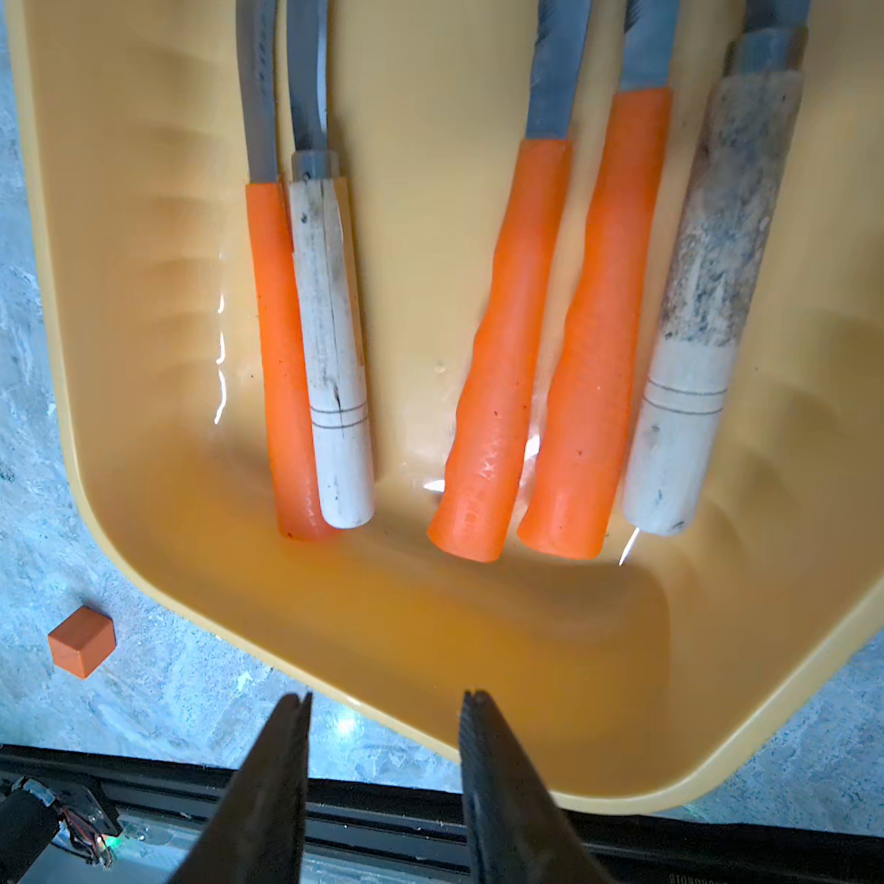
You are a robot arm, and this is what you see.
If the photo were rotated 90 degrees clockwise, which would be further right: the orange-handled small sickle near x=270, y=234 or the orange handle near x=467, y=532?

the orange-handled small sickle

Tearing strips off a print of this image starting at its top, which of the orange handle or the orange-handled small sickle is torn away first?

the orange-handled small sickle

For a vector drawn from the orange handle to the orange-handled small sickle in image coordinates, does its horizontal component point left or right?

left

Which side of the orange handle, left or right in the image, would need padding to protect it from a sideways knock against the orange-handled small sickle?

left

